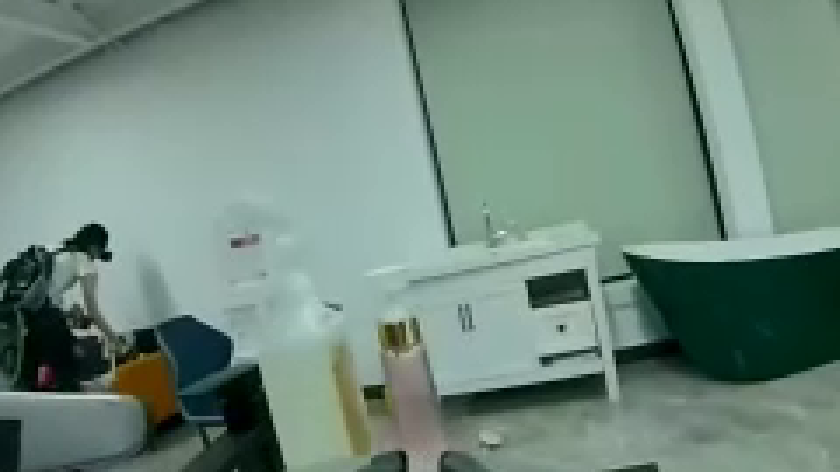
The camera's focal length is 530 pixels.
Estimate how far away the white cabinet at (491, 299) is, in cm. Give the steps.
Real span ≈ 67.0 cm
Edges: (482, 247), (507, 385)
Apparent span = √((507 - 482)² + (385 - 247)²) = 140 px
Depth = focal length · real span / apparent span = 530 · 67.0 / 140 = 253.6 cm
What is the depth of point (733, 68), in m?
2.589
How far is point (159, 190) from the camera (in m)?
3.310
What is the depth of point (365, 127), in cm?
304.9
